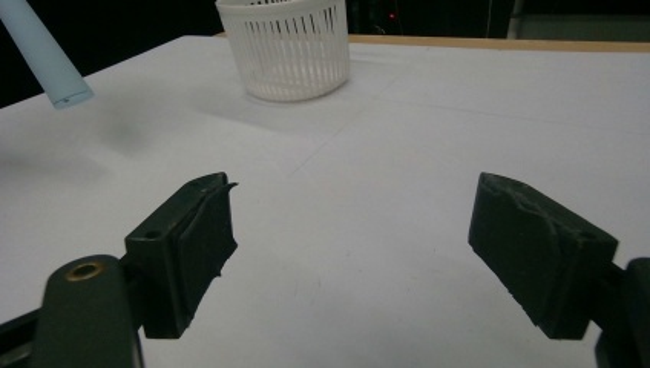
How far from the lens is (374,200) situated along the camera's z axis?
0.212m

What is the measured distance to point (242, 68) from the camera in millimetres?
344

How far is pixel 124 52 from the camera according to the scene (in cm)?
73.9

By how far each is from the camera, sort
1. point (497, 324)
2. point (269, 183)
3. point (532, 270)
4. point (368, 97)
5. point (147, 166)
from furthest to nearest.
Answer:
point (368, 97) → point (147, 166) → point (269, 183) → point (497, 324) → point (532, 270)

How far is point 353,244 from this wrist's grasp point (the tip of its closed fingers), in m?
0.080

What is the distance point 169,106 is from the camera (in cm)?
38.5

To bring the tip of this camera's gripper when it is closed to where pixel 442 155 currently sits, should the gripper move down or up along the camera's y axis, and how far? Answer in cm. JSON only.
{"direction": "up", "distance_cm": 2.7}

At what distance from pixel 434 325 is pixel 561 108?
21.5cm

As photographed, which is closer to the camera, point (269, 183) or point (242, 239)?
point (242, 239)

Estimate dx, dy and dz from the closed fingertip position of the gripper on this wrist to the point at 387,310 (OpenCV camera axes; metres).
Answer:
(0.020, 0.052, 0.041)

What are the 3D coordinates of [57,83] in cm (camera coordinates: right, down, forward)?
(-19.7, -7.4, 24.4)

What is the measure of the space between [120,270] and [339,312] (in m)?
0.113

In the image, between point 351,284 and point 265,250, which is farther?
point 265,250

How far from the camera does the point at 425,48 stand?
40.9cm

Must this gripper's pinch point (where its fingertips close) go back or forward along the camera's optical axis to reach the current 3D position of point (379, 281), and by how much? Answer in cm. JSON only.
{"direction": "forward", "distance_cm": 5.4}

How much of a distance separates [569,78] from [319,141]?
229 millimetres

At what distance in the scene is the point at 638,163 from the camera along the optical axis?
0.650ft

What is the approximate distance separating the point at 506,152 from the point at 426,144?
0.176 ft

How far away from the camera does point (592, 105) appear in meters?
0.254

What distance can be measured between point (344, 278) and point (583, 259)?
0.392ft

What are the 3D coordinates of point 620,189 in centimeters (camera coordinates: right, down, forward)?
(16.5, 0.3, 18.5)

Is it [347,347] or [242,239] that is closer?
[347,347]

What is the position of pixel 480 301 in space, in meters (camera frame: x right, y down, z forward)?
(0.070, 0.053, 0.150)

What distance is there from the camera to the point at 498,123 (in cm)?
25.7

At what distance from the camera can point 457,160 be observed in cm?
23.0

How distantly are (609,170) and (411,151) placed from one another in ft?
0.386

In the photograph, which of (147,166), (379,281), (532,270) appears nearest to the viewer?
(532,270)
